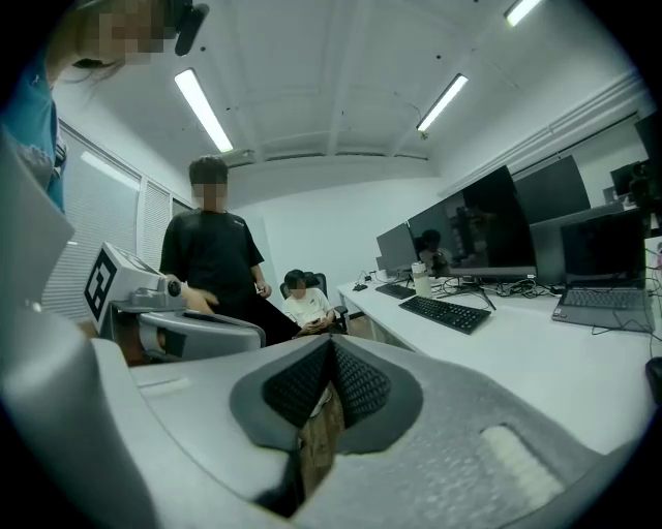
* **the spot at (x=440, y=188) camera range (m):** 3.15
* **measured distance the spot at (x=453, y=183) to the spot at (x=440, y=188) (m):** 0.57
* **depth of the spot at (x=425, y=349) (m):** 0.37
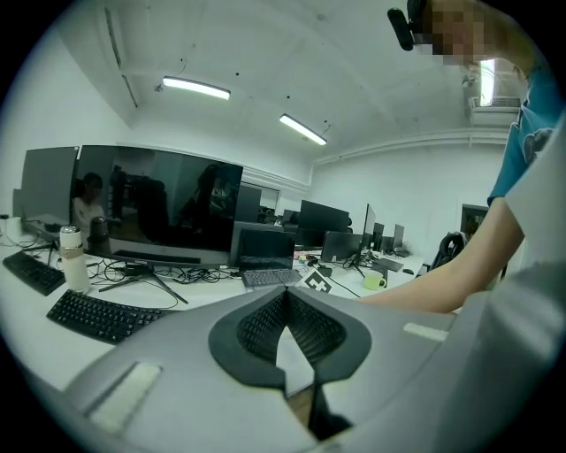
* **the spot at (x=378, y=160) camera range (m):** 2.43
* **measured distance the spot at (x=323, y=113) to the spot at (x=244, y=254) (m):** 3.15
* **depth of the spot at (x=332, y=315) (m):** 0.06
